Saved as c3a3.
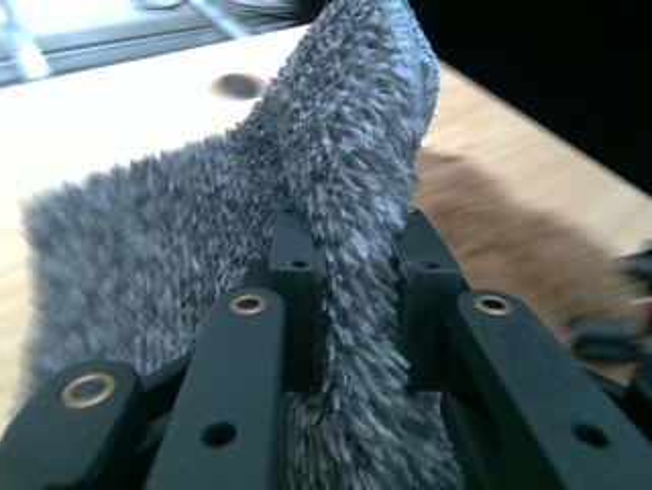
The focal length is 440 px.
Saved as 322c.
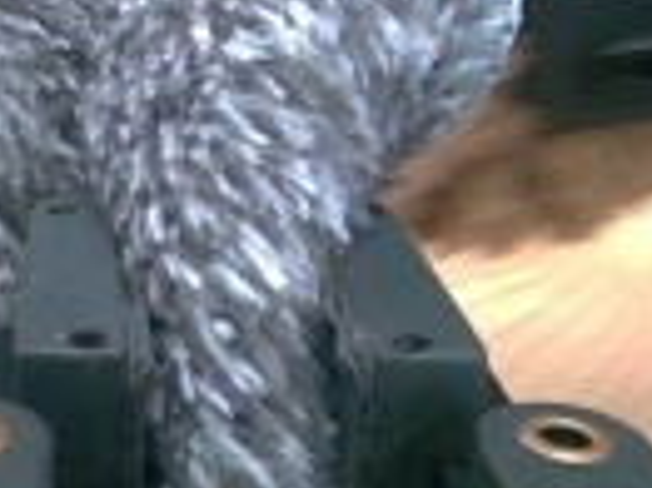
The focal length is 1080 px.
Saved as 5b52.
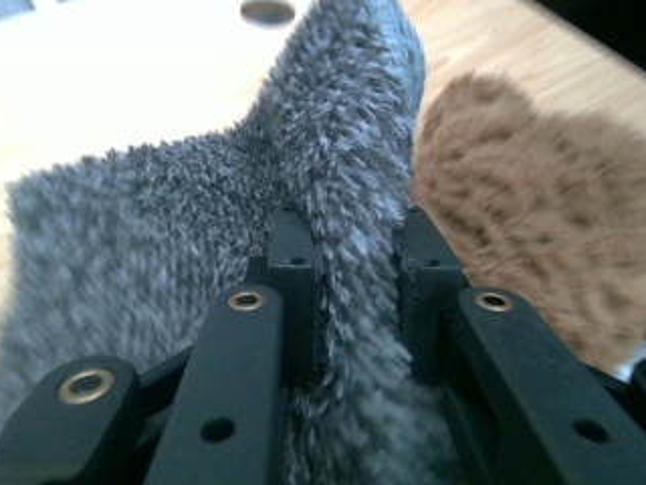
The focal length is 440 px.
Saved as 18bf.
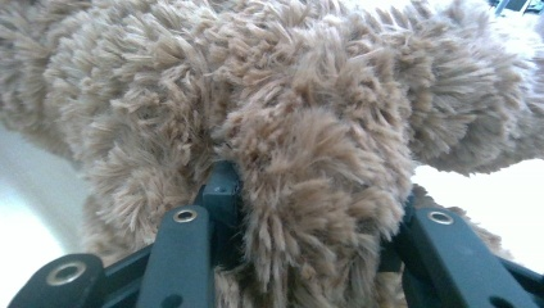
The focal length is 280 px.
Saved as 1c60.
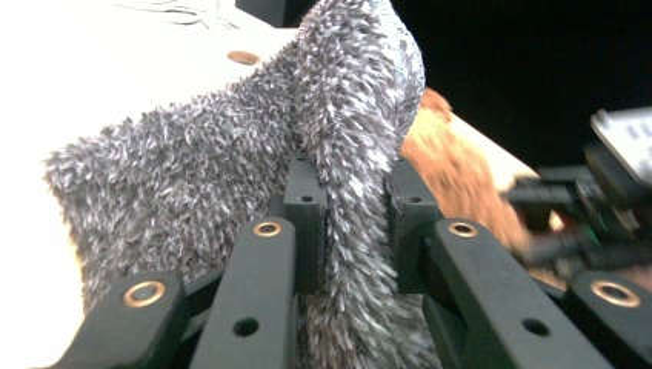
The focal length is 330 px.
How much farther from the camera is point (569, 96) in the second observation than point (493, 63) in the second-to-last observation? 79 millimeters
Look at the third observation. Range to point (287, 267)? ~85 millimeters
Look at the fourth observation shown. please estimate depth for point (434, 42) ~79 millimeters
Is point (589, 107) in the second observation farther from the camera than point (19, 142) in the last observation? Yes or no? no
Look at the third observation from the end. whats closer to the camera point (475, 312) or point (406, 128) point (475, 312)
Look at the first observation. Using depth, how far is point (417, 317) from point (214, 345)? ~39 millimeters
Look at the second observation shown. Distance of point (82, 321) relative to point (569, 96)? ~96 millimeters
